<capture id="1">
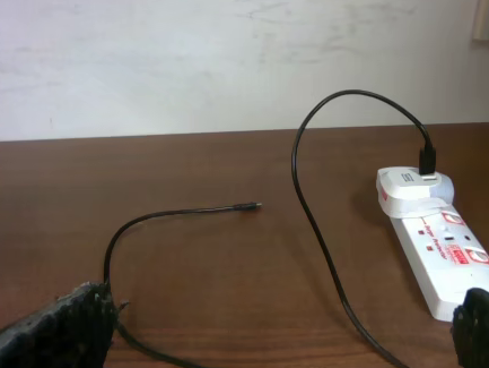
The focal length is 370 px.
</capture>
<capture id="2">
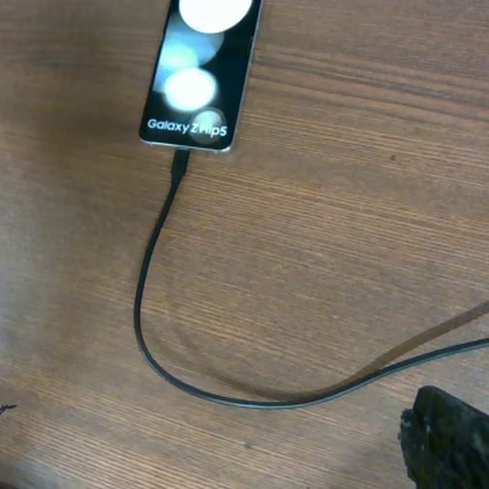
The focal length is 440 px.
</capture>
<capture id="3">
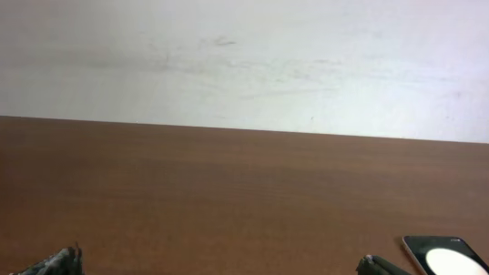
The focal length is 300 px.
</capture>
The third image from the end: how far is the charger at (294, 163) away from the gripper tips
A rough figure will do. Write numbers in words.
thirty-six centimetres
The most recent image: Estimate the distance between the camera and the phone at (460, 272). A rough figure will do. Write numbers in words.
thirty centimetres
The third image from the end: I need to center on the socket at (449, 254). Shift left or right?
right
